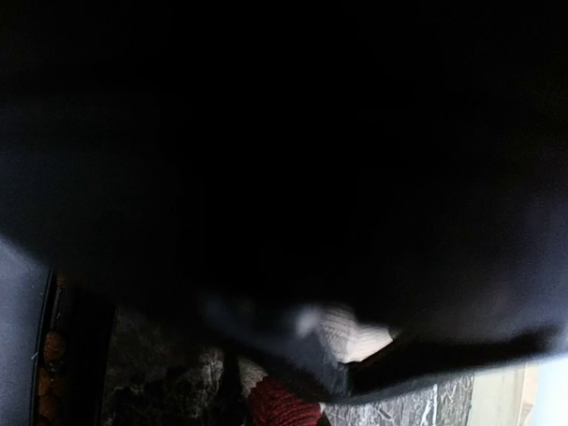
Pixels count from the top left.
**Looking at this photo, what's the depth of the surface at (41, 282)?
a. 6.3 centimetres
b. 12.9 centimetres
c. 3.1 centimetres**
a. 6.3 centimetres

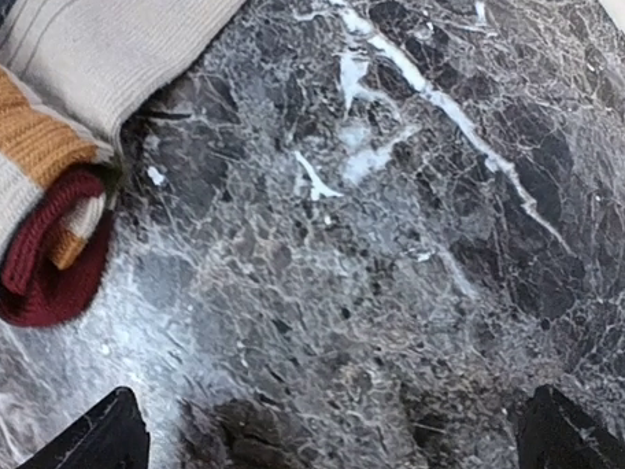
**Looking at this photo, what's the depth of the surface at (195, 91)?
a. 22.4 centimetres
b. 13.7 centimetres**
b. 13.7 centimetres

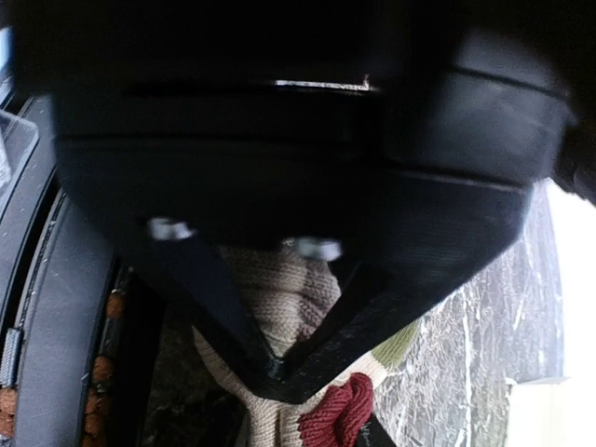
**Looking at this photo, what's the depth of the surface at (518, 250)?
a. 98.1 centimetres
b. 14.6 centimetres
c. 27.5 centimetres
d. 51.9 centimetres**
c. 27.5 centimetres

